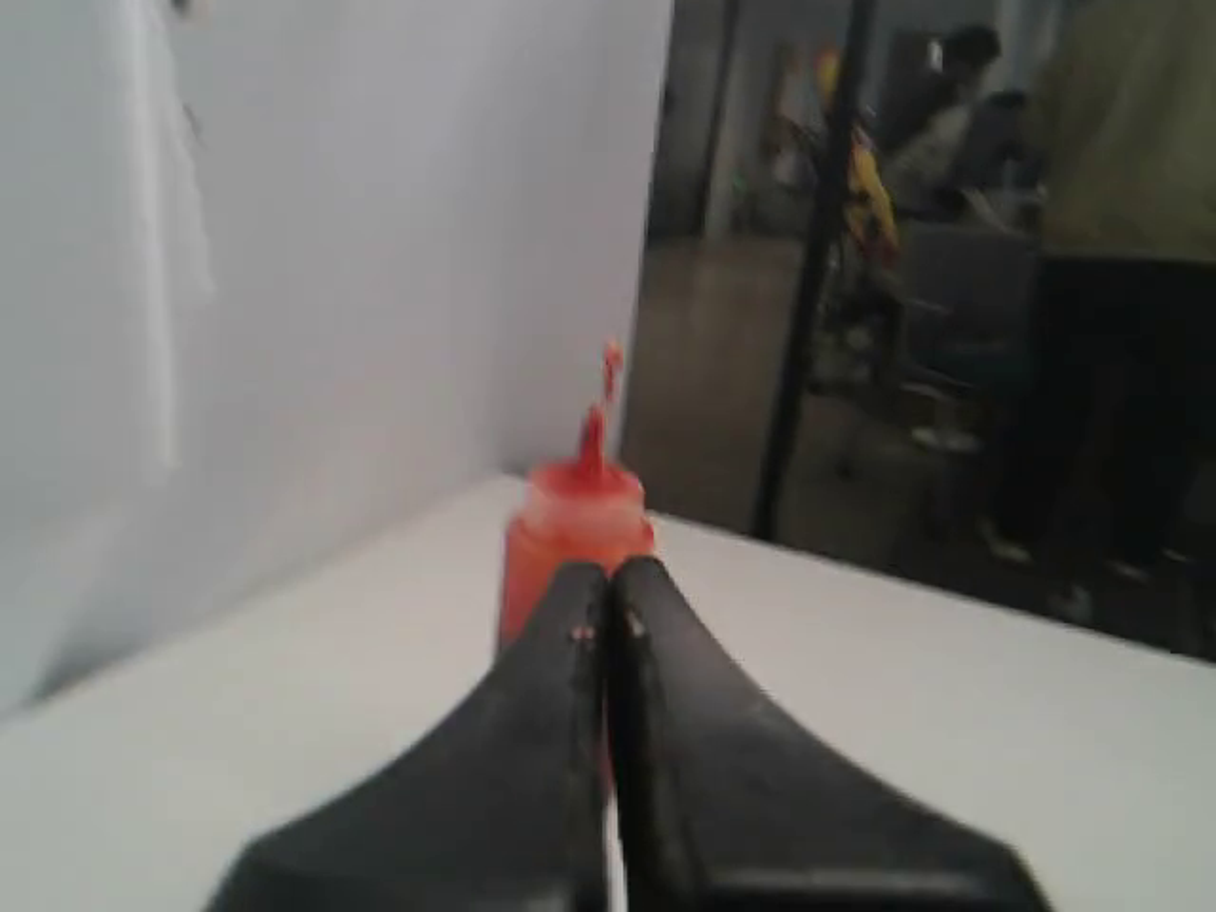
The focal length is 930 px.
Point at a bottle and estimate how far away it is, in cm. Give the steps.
Pixel: (584, 508)
Edges: (527, 494), (642, 504)
Apparent size = √((642 - 527)² + (504 - 494)²) = 115 px
Physical size ≈ 5.2 cm
Distance from the camera = focal length × physical size / apparent size = 930 × 5.2 / 115 = 42.1 cm
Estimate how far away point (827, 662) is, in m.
0.608
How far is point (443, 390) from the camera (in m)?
0.743
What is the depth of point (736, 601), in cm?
67.6
